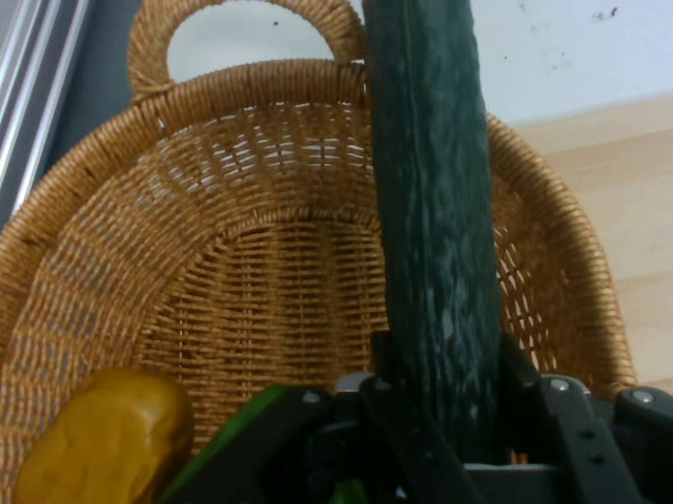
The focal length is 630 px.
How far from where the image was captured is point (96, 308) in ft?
1.046

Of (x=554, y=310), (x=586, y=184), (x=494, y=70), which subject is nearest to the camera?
(x=554, y=310)

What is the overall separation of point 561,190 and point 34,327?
23.9cm

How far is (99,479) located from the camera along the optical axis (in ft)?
0.802

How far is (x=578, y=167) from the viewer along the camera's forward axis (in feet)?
1.063

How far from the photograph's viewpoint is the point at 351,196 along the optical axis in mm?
334

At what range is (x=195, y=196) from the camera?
1.091 feet

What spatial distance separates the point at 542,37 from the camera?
14.69 inches

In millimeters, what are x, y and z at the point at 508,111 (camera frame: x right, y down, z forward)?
(96, -78, 358)

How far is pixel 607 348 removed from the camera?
22.2cm

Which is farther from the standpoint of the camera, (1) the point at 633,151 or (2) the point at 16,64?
(2) the point at 16,64

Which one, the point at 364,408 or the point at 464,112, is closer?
the point at 364,408

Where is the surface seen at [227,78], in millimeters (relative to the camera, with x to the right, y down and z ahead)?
(-50, -79, 290)

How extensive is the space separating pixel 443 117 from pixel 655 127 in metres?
0.215

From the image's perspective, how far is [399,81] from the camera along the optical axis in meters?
0.162

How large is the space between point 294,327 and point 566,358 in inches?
5.20

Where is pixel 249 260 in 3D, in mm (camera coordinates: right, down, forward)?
(-46, 5, 336)

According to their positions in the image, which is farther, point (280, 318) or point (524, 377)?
point (280, 318)

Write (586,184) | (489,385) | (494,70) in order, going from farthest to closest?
(494,70) > (586,184) > (489,385)

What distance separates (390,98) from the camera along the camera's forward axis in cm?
16.4

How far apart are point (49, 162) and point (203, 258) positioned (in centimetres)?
28.5

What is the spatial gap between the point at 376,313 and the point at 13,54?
391mm

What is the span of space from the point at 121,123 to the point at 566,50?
0.247 meters
